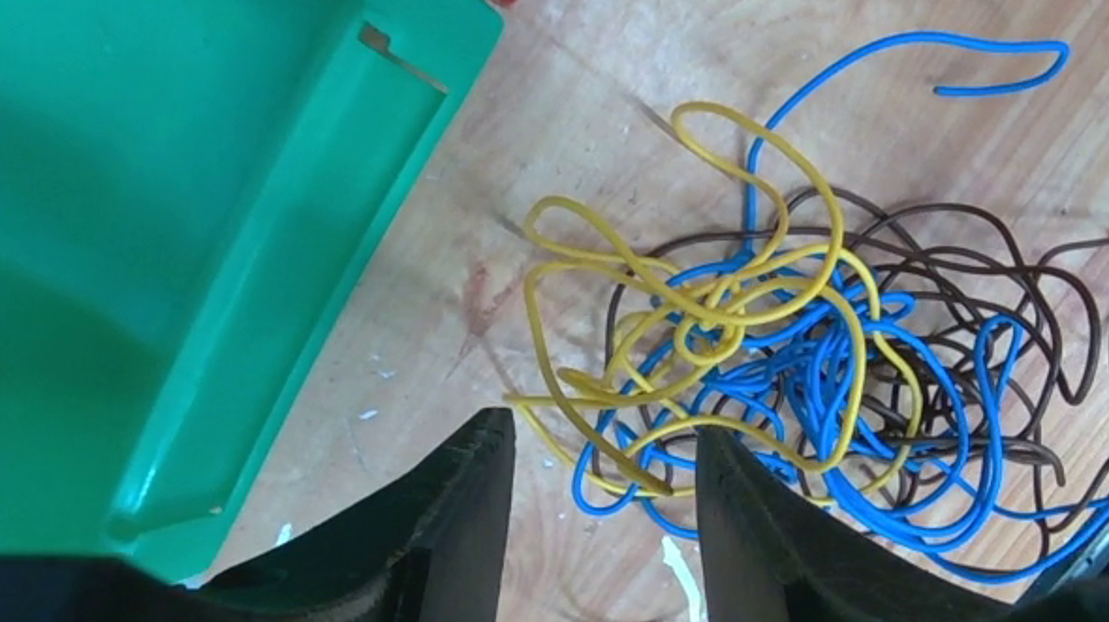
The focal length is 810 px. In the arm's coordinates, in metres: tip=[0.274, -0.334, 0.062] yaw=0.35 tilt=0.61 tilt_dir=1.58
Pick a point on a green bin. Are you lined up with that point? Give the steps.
Green bin: pixel (136, 68)
Going straight down, the gripper lands at: (559, 353)
Error right in the image ~ -0.083 m
Error up in the image ~ 0.064 m
Image right, in the arm's axes = (cos(yaw), sin(yaw)) = (cos(0.35), sin(0.35)) = (0.939, 0.343)
Image up, in the arm's axes = (-sin(yaw), cos(yaw)) = (-0.343, 0.939)
Move = error right * image right + error up * image up = -0.083 * (0.939, 0.343) + 0.064 * (-0.343, 0.939) = (-0.100, 0.032) m
Goal = tip + move = (0.274, -0.334) + (-0.100, 0.032) = (0.174, -0.302) m
Distance to move = sqrt((-0.100)**2 + 0.032**2) = 0.105 m
Lined up (within 0.02 m)? 0.105 >= 0.02, so no
